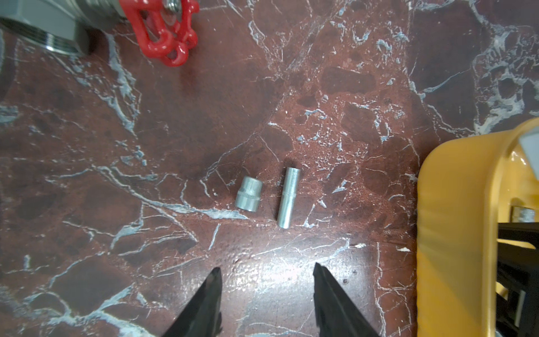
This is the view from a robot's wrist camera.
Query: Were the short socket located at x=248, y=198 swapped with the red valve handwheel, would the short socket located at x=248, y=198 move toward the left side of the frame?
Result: Yes.
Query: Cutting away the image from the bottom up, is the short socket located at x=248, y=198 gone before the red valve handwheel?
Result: Yes.
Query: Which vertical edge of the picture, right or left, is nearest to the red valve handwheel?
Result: Left.
